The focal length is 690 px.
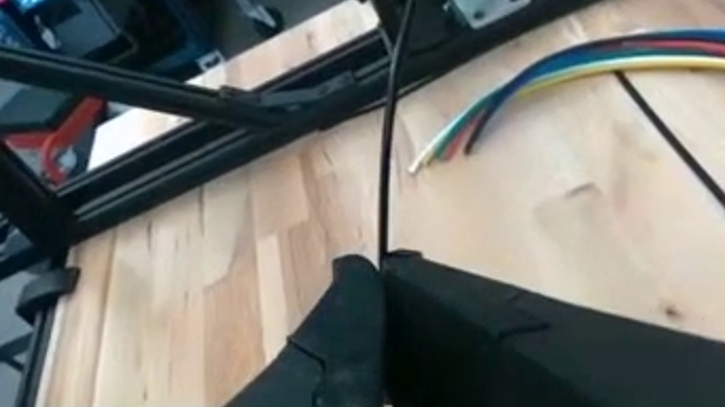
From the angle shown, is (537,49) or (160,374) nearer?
(160,374)

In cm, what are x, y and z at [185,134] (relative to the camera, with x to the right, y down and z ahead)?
(-15.8, -6.1, 59.8)

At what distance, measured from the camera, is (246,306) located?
459 millimetres

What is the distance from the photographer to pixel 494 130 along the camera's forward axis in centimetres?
47.4

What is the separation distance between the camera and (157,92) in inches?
20.19

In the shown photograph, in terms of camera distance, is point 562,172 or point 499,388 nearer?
point 499,388

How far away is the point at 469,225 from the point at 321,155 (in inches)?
6.07

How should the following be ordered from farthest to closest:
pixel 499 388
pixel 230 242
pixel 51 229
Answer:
1. pixel 51 229
2. pixel 230 242
3. pixel 499 388

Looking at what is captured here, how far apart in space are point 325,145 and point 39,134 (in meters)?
1.777

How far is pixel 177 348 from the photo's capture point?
0.460 meters

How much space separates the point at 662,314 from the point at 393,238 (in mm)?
165

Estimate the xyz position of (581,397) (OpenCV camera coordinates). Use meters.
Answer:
(0.016, 0.014, 0.052)

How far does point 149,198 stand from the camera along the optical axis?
0.578 meters

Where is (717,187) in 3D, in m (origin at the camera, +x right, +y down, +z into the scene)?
(0.188, -0.009, 0.376)

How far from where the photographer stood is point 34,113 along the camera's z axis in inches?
81.57

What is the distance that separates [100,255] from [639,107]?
42.7 cm

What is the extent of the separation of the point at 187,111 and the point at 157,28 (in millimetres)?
2147

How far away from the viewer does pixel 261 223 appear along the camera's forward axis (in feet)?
1.673

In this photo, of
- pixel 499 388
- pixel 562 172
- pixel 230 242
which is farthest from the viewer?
pixel 230 242

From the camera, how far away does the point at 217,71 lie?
695mm

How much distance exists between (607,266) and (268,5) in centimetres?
225.0

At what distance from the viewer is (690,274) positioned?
1.152ft

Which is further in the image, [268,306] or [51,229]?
[51,229]
